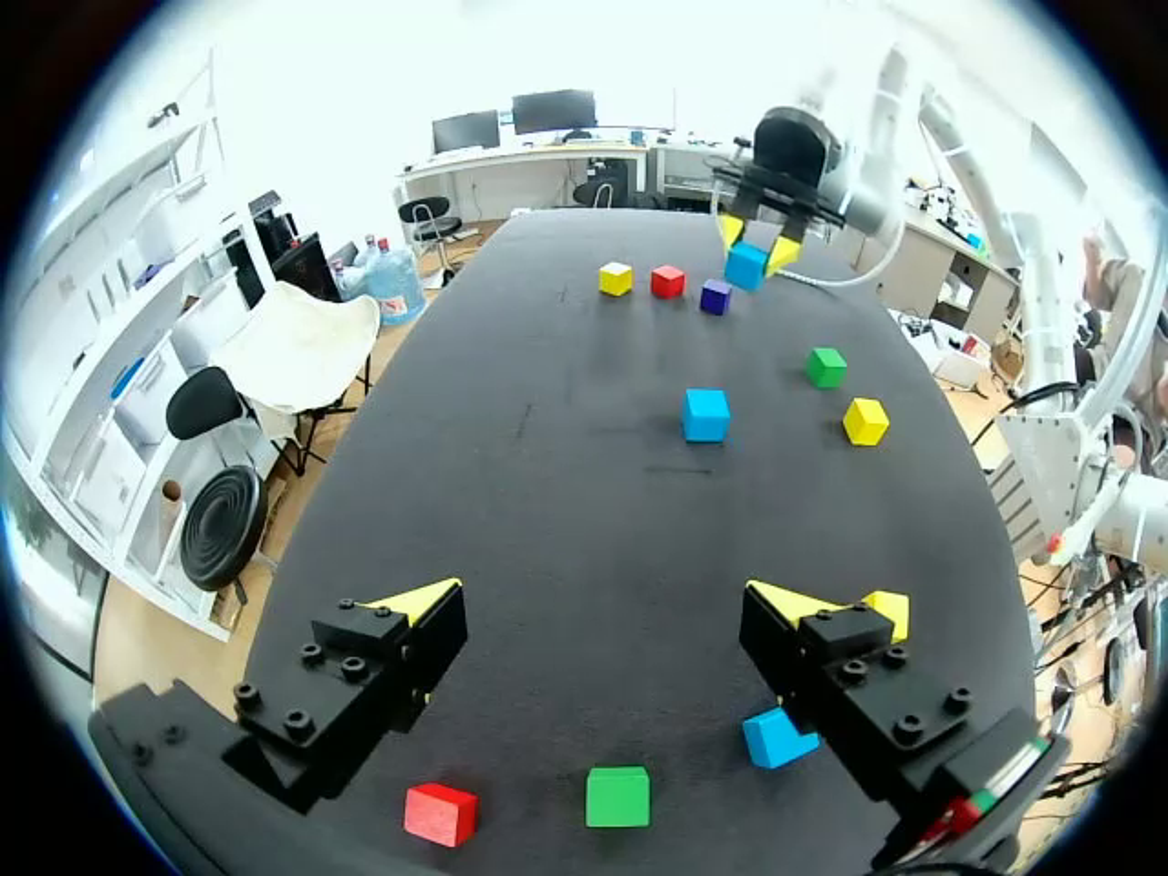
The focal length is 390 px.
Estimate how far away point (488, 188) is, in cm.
269.0
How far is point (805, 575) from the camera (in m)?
0.225
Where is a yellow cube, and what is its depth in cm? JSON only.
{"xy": [865, 420], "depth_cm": 27.5}
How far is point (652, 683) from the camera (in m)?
0.189
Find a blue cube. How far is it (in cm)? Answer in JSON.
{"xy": [703, 411], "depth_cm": 28.3}
